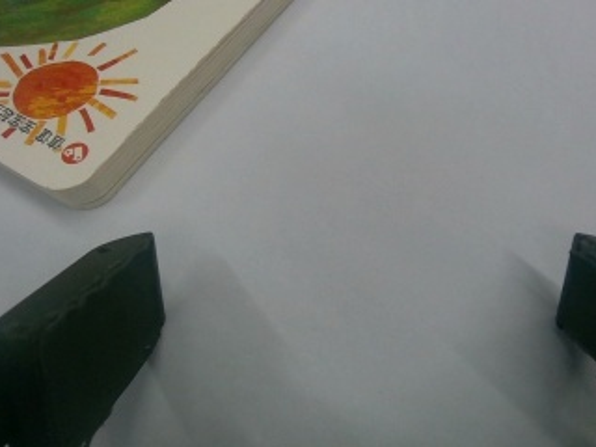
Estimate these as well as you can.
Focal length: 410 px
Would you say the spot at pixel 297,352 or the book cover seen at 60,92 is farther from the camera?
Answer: book cover seen at 60,92
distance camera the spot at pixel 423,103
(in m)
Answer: 0.123
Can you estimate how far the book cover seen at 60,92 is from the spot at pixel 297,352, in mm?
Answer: 97
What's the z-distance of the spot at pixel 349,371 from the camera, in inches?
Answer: 3.5
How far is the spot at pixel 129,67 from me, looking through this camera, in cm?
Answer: 12.1
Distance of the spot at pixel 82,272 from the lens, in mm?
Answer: 69
